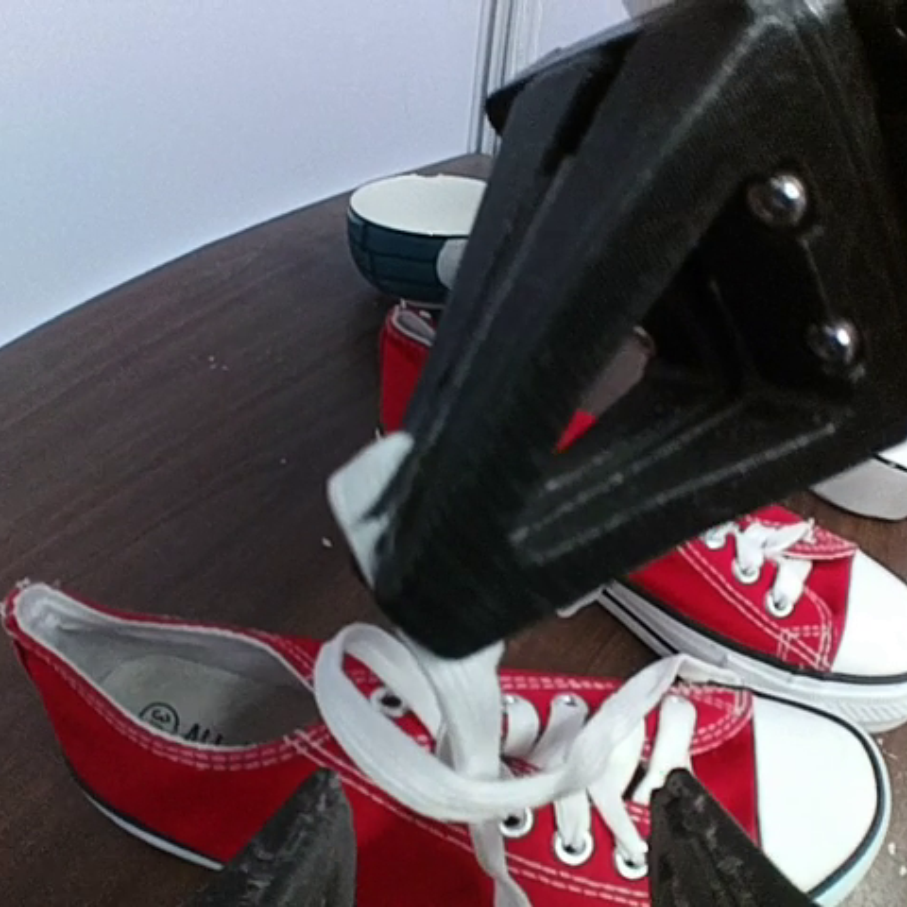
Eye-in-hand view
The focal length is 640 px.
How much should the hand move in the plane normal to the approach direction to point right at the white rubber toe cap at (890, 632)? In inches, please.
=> 5.3 in to the right, then 1.6 in down
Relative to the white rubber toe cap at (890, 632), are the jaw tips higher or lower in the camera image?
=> lower
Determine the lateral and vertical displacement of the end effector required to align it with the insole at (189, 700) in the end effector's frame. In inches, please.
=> 3.7 in to the left, then 1.8 in down
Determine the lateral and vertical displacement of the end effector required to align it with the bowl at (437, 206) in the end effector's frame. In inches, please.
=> 1.7 in to the left, then 3.3 in up
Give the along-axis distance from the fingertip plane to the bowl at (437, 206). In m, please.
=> 0.376 m
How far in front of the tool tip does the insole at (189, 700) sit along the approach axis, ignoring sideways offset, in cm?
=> 6.3 cm
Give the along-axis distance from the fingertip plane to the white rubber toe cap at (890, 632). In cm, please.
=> 8.4 cm
